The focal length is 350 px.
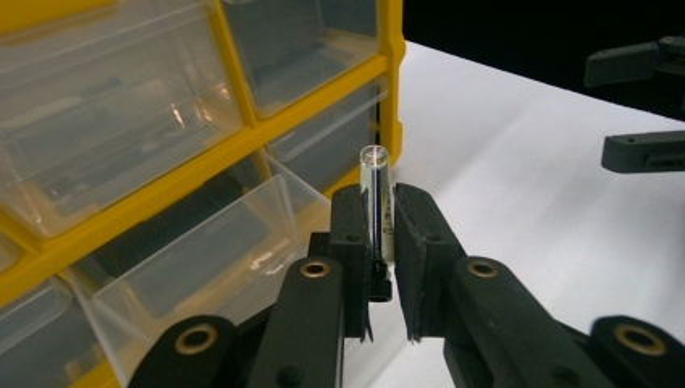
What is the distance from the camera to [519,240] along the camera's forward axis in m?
0.285

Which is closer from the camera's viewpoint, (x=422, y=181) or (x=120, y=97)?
(x=120, y=97)

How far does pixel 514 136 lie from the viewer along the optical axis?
0.374 m

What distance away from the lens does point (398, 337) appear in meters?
0.240

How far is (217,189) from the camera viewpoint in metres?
0.223

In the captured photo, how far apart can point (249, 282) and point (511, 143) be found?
11.53 inches

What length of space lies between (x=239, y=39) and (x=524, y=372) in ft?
0.612

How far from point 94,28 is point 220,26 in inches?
2.13

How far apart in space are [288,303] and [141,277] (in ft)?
0.508

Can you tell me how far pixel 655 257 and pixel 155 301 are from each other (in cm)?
35.1

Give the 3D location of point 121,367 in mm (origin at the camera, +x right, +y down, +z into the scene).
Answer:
(-92, 72, 144)

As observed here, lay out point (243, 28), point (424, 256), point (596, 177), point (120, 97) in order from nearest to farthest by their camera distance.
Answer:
point (424, 256), point (120, 97), point (243, 28), point (596, 177)

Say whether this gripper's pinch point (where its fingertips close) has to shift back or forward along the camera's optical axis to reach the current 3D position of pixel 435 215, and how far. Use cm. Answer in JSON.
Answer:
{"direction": "back", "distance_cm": 2.7}

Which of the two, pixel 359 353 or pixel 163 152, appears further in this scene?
pixel 359 353

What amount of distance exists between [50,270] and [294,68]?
0.164m

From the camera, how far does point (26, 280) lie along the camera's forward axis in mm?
155

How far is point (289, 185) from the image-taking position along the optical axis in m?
0.216

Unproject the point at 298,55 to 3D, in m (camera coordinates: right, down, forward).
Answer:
(-0.028, -0.085, 0.214)

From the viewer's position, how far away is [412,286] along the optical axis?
81 millimetres

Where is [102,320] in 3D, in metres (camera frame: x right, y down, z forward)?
(-0.111, 0.058, 0.160)

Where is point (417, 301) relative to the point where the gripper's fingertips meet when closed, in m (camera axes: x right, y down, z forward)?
(0.007, 0.017, -0.034)

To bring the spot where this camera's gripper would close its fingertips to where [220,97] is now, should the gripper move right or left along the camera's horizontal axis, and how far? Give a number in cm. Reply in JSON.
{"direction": "left", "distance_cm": 7.7}

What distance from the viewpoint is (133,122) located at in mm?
166

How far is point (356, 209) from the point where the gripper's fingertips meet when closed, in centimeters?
2.3

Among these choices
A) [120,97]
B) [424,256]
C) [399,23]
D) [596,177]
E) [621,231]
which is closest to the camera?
[424,256]

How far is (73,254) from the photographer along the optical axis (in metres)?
0.166

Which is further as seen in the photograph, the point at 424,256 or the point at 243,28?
the point at 243,28
